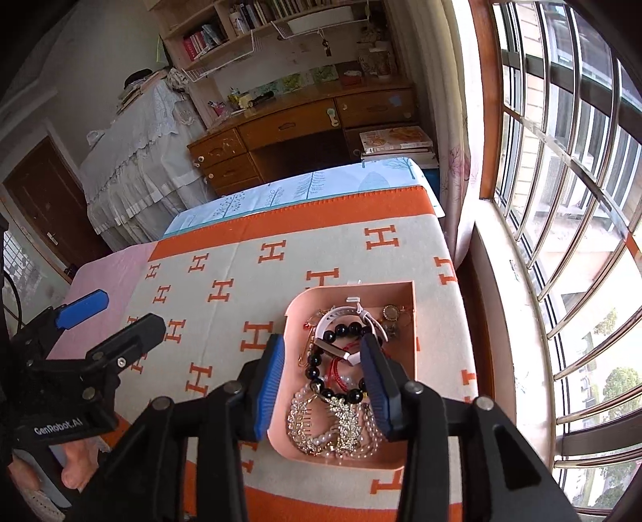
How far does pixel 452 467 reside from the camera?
0.154 metres

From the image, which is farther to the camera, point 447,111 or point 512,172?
point 512,172

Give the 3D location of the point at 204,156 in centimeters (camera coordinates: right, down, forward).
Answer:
(-65.6, -66.7, 113.5)

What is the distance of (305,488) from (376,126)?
1174mm

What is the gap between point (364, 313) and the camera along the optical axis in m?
0.240

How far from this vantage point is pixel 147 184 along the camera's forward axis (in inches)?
46.50

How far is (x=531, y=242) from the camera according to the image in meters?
0.587

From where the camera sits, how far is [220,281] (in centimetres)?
39.6

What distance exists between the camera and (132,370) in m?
0.335

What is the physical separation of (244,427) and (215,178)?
1475mm

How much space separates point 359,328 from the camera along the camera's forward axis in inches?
10.16

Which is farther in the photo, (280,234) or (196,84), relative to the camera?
(196,84)

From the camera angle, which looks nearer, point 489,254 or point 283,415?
point 283,415

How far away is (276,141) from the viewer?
1.056 metres

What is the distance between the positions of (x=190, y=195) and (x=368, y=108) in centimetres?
111.4

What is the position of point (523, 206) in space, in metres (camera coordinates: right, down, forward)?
(0.719, -0.250, 0.630)

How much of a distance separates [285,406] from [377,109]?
1.090 m

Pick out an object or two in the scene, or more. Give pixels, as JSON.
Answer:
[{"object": "pink tray", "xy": [408, 327]}]
